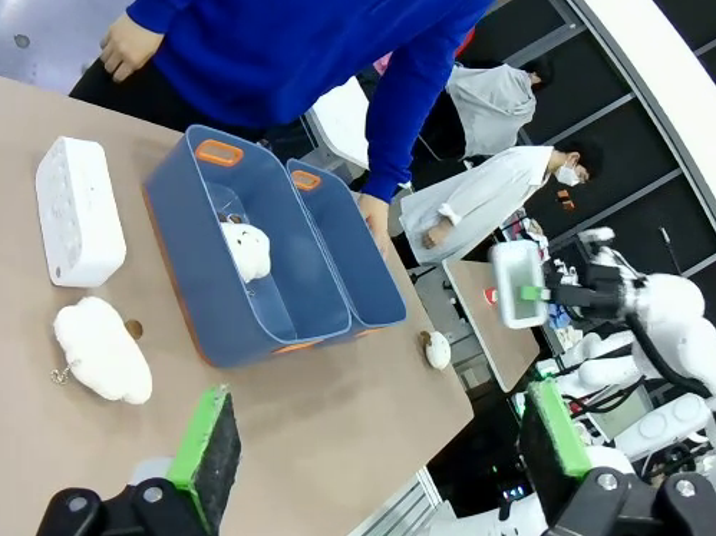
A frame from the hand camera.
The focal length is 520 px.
Q1. Need depth of the spot at pixel [429, 396] from the camera.
A1. The camera is 985 millimetres from the spot at pixel [429, 396].

Q2. Need depth of the spot at pixel [495, 307] from the camera.
A2. The camera is 2364 millimetres from the spot at pixel [495, 307].

Q3. Need depth of the spot at pixel [250, 260] from the camera.
A3. The camera is 620 millimetres from the spot at pixel [250, 260].

Q4. Need depth of the spot at pixel [213, 509] from the camera.
A4. The camera is 111 millimetres from the spot at pixel [213, 509].

Q5. Need depth of the spot at pixel [290, 106] from the camera.
A5. The camera is 872 millimetres from the spot at pixel [290, 106].

